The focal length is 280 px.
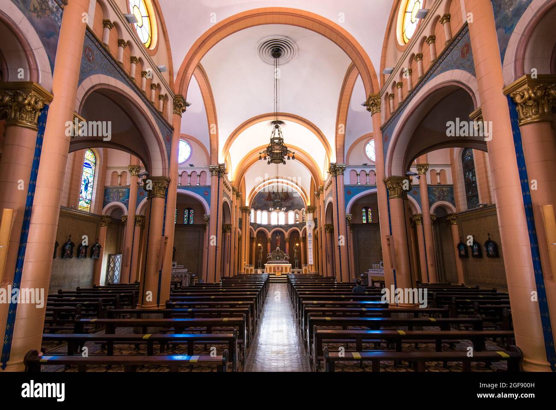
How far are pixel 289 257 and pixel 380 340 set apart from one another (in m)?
35.6

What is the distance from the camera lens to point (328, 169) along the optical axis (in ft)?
67.0

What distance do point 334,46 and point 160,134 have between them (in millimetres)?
9489

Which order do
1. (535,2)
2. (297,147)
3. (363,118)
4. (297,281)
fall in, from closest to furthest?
(535,2) → (297,281) → (363,118) → (297,147)

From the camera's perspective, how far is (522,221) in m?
4.13

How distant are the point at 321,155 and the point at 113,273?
17.8 metres

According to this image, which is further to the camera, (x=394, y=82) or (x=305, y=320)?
(x=394, y=82)

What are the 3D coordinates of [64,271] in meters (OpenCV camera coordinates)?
(-11.73, 3.67, 15.62)

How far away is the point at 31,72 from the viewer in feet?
13.9

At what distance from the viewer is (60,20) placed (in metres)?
4.76

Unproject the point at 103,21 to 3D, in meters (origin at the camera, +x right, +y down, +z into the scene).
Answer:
(-3.98, -4.18, 6.46)

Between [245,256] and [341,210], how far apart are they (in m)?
20.2

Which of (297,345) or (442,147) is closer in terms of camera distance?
(297,345)

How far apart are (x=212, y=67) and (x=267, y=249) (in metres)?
30.3

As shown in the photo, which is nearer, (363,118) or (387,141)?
(387,141)

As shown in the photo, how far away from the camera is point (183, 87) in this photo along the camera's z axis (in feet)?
34.5

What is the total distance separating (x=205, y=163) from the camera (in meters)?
21.5

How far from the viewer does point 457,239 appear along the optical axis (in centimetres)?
1767

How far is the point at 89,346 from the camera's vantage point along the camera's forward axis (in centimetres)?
668

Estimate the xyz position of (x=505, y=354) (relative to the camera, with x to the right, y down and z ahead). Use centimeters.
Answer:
(302, 197, 377)

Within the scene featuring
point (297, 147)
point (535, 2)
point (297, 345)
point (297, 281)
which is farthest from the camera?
point (297, 147)

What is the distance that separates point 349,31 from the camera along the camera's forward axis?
10781 millimetres

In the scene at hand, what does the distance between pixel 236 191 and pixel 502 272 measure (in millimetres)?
19638
